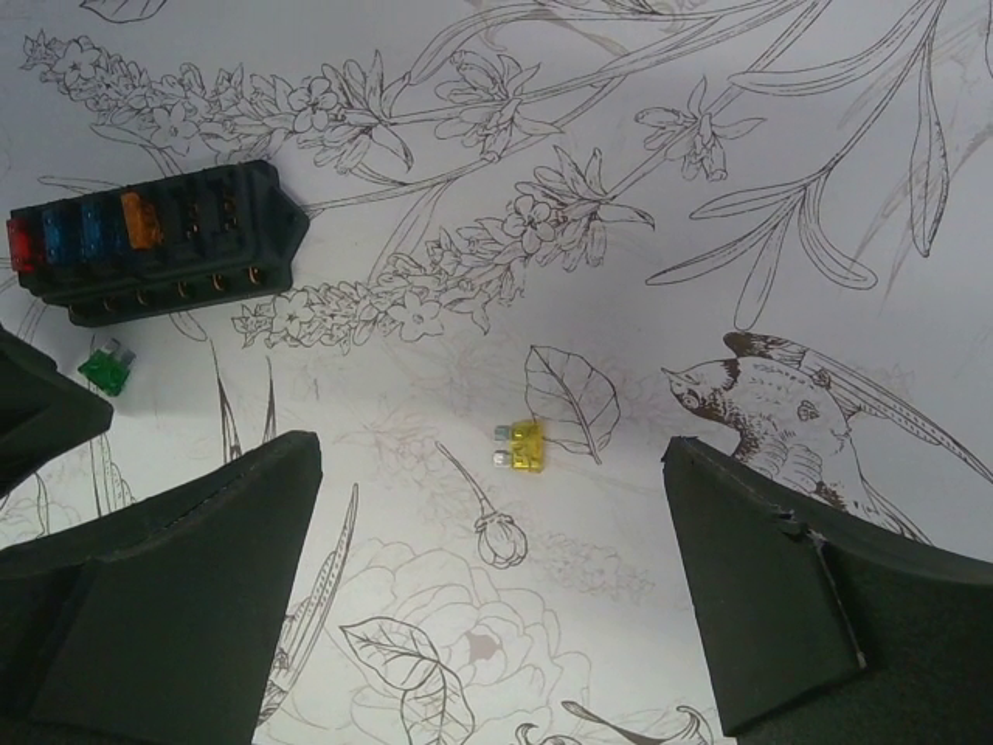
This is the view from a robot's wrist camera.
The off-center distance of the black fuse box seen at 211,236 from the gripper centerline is 9.8 cm to the left.
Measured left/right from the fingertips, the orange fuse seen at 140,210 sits 12.3 cm to the left.
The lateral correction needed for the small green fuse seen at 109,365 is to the left.
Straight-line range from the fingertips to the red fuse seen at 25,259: 19.3 cm.
